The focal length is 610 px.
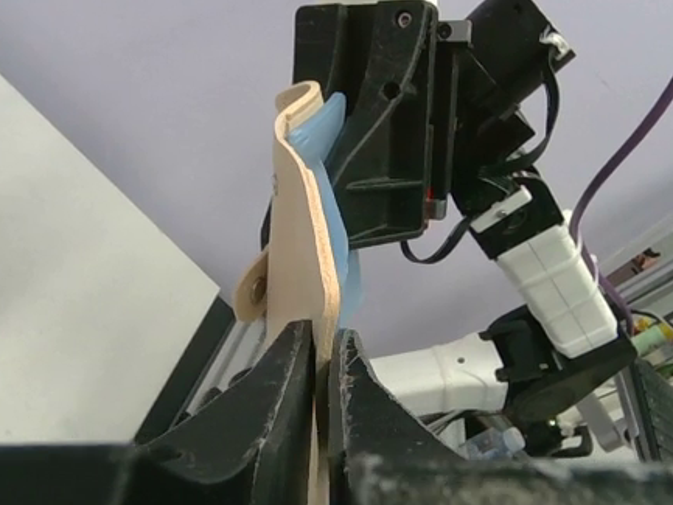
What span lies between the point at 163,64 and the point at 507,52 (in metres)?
0.555

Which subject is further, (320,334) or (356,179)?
(356,179)

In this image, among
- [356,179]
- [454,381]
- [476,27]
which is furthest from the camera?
[454,381]

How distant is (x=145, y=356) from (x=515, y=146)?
0.466 meters

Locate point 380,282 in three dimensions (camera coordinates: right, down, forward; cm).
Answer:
(6.3, 4.3, 88.2)

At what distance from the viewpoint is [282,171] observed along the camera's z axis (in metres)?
0.181

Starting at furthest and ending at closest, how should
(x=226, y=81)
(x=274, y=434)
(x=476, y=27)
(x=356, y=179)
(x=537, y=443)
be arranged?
1. (x=537, y=443)
2. (x=226, y=81)
3. (x=476, y=27)
4. (x=356, y=179)
5. (x=274, y=434)

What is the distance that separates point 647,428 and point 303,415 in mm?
617

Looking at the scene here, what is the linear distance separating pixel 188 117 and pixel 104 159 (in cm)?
13.3

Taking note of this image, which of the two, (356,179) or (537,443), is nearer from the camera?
(356,179)

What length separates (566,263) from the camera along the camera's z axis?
44.4cm

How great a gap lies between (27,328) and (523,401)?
461mm

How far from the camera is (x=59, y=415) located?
0.537 meters

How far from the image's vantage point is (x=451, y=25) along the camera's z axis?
269 mm

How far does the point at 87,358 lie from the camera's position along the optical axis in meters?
0.600

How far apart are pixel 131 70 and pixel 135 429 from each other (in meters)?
0.444

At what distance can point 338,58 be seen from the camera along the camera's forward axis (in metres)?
0.266

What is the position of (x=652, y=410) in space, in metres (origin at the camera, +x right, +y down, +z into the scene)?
(0.336, 0.169, 0.637)

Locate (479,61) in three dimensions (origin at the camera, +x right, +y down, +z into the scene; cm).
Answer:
(7.6, -10.1, 32.6)

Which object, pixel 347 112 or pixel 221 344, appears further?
pixel 221 344

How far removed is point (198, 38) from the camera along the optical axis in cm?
75.2

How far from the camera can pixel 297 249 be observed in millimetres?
155

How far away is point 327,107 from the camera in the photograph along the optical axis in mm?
237
